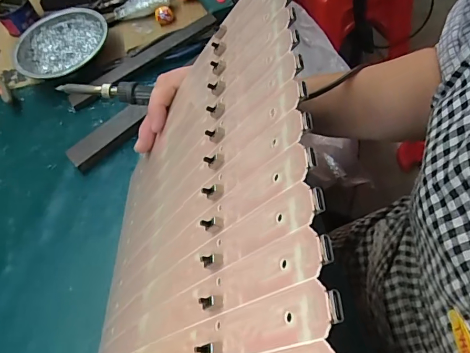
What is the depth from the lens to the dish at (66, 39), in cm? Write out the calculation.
Opposite edges: (16, 70), (103, 17)
Real size across the view: about 13.8 cm
Size in the image = sqrt((103 - 16)^2 + (70 - 17)^2) = 102 px
Focal length: about 400 px
Distance from the camera = focal length * real size / size in the image = 400 * 13.8 / 102 = 54.1 cm
